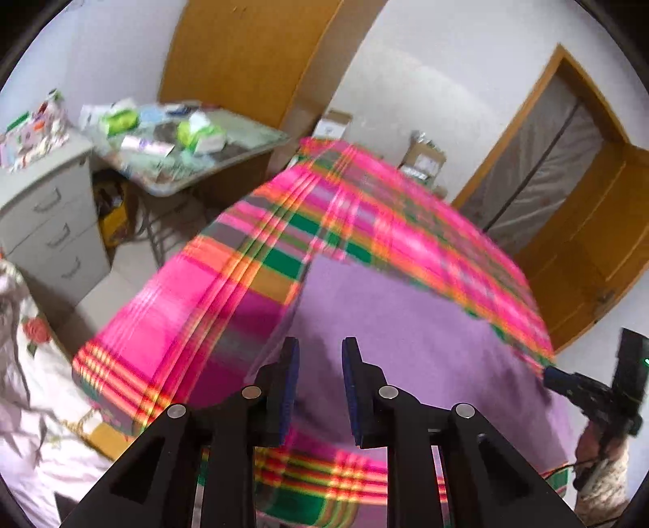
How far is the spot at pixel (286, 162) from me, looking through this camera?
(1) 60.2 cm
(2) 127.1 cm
2
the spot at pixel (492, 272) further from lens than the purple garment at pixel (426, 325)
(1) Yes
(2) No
1
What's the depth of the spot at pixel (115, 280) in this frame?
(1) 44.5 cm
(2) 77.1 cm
2
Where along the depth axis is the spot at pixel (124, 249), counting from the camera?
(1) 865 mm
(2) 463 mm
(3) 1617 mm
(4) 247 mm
1
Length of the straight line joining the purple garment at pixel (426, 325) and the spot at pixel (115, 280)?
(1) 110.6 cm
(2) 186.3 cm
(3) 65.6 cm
1
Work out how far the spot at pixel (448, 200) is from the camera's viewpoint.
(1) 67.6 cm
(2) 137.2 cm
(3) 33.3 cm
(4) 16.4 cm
2
